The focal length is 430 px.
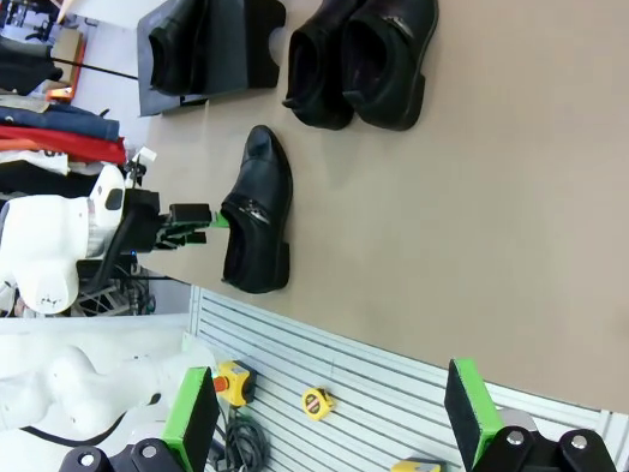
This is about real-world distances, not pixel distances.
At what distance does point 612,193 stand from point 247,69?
56.8cm

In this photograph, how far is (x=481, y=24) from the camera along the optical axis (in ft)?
1.546

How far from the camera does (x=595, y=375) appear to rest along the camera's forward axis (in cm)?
36.5

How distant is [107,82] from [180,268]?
440.1 centimetres

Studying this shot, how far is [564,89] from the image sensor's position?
402mm

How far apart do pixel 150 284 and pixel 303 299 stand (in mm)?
2819

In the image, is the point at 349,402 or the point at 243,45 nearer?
the point at 243,45

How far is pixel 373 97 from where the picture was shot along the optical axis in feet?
1.584

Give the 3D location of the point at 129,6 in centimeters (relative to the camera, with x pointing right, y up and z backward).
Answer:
(-168.8, 208.7, -334.9)

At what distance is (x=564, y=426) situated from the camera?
0.487 metres

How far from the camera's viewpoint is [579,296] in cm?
38.7

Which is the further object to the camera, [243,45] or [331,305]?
[243,45]

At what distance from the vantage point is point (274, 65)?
717 millimetres

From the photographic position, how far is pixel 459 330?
480mm

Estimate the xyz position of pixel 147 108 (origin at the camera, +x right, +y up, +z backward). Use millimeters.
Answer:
(-398, 303, -960)

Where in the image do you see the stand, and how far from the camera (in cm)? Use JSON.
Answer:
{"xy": [247, 36], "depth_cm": 67.3}

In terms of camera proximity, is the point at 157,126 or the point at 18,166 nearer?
the point at 157,126

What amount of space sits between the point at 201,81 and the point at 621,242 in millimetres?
725
